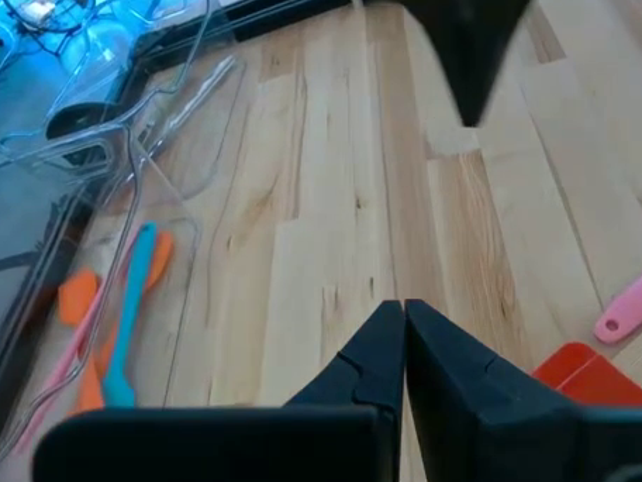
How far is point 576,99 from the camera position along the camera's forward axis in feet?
1.108

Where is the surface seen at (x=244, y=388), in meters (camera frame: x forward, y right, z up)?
(0.314, -0.051, -0.100)

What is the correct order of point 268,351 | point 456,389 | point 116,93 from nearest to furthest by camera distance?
point 456,389
point 268,351
point 116,93

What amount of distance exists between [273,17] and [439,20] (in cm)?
43.4

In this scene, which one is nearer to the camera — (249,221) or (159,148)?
(249,221)

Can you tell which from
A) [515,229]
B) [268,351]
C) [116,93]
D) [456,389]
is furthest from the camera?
[116,93]

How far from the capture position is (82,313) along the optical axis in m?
0.407

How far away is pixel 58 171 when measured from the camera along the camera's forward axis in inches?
15.69

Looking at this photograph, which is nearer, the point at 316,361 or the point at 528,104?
the point at 316,361

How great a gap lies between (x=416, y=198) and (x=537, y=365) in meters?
0.152

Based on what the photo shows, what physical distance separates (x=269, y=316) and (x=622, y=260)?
0.237 metres

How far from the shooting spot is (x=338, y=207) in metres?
0.373

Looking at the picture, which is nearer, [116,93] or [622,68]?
[622,68]

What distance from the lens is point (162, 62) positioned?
63.5 centimetres

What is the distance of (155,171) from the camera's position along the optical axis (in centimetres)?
50.2

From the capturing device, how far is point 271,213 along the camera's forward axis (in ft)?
1.310

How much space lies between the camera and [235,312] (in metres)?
0.353

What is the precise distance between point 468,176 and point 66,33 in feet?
12.987

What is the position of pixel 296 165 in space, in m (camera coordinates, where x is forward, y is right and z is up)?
(0.423, -0.022, 0.069)

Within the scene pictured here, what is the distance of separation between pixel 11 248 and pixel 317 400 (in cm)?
55.2

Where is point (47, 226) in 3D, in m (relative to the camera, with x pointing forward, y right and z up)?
(0.501, -0.284, 0.015)

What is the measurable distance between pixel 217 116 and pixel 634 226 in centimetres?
42.3

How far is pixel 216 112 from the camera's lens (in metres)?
0.530
